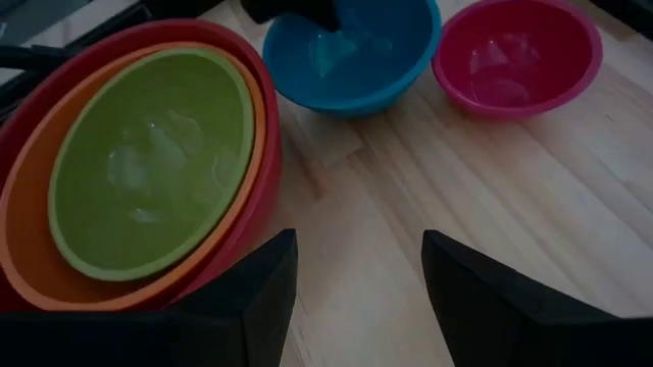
Query: How far is the orange bowl located at (21,254) from the end effector fingertips (cm)? Roughly is fine. Answer in JSON.
Result: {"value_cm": 26}
